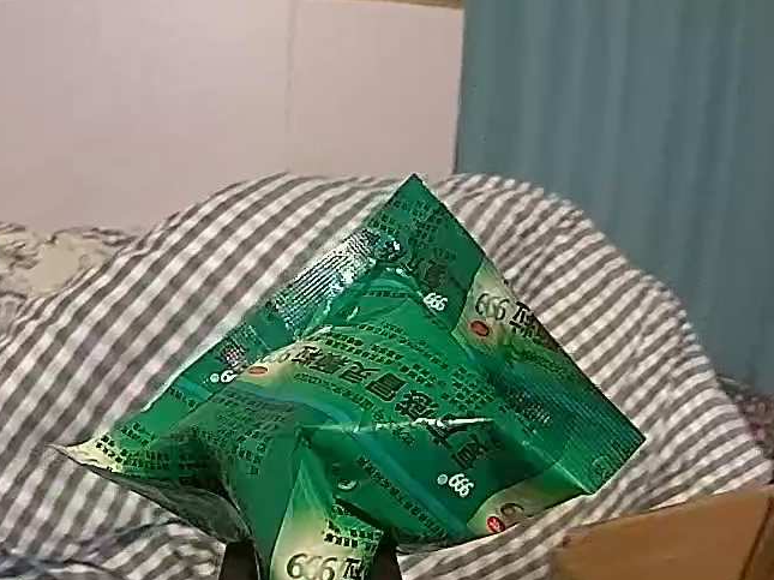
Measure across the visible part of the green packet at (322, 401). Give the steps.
Actual size ≈ 4.6 cm
Edge pixels: (251, 313), (440, 548)
Size in the image = √((440 − 251)² + (548 − 313)²) = 302 px
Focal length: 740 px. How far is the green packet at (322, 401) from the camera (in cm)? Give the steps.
Distance = focal length × actual size ÷ size in the image = 740 × 4.6 ÷ 302 = 11.3 cm
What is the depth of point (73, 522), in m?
0.51
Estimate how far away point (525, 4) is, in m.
1.32
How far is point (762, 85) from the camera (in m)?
1.51
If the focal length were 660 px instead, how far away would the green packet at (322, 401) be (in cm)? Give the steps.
Distance = focal length × actual size ÷ size in the image = 660 × 4.6 ÷ 302 = 10.1 cm
